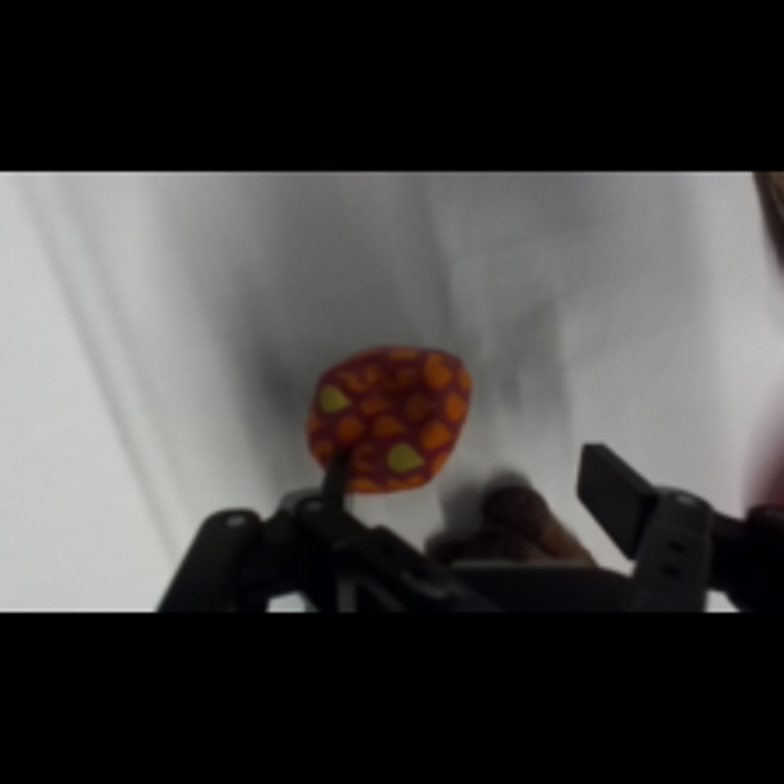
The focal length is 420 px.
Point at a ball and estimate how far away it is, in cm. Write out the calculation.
Pixel: (390, 418)
Opposite edges: (309, 420), (463, 420)
Size in pixels = 463 - 309 = 154 px
Physical size ~ 5.9 cm
Distance = focal length * physical size / size in pixels = 420 * 5.9 / 154 = 16.1 cm
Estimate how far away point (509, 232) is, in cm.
19.4
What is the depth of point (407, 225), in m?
0.19
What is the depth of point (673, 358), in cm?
20.9
